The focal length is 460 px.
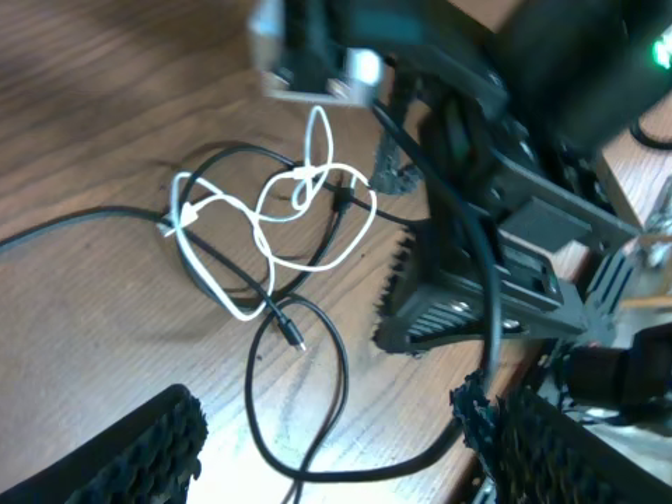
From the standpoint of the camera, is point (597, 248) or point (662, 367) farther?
point (662, 367)

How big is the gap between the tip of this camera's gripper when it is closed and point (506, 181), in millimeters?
77

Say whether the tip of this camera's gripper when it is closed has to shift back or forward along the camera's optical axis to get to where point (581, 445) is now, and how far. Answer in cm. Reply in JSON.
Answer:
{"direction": "back", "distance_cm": 2.7}

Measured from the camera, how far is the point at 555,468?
72mm

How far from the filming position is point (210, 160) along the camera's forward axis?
34.1 cm

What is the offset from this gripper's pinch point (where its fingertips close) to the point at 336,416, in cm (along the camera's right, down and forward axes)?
(-0.2, 9.9, 27.1)

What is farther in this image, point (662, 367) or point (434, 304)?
point (662, 367)

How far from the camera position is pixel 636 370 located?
38.2 cm

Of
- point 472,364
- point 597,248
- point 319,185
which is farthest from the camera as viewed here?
point 472,364

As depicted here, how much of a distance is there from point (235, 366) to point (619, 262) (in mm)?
487

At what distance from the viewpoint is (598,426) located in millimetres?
439

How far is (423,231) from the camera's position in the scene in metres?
0.137

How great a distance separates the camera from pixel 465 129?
0.138 meters

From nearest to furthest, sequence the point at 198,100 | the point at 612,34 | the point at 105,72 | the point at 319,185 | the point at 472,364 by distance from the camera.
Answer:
the point at 612,34, the point at 105,72, the point at 198,100, the point at 319,185, the point at 472,364

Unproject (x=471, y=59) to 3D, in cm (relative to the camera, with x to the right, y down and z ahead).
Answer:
(4.3, -6.1, 14.1)

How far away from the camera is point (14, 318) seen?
0.273 metres

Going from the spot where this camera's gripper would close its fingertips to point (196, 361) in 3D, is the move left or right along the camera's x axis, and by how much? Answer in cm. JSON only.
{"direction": "left", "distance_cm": 10.0}

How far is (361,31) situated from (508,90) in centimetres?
5.2

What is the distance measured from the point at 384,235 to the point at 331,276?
6.8 centimetres

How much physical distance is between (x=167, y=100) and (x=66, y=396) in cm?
21.0

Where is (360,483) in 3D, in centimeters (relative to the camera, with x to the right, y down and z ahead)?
(2.0, 18.9, 36.9)

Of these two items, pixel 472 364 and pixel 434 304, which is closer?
pixel 434 304

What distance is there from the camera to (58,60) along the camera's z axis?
0.302 meters

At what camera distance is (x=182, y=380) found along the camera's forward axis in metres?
0.314

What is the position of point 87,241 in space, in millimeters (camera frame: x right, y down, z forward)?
(-159, -7, 297)

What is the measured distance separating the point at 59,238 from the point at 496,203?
27.0 cm

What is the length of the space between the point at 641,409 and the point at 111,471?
1.441 feet
